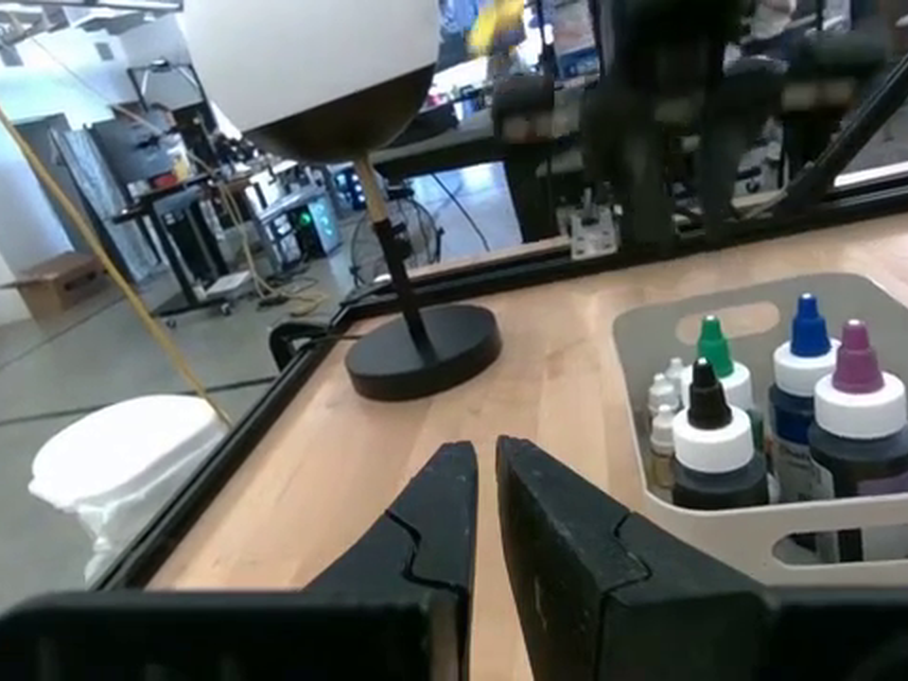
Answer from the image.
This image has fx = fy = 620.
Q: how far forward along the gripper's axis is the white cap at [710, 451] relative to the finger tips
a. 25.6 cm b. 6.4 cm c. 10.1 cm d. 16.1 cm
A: c.
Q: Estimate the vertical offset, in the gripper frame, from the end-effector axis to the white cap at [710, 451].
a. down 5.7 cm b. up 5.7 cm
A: a.
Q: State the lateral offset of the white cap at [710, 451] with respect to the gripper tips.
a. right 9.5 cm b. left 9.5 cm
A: a.
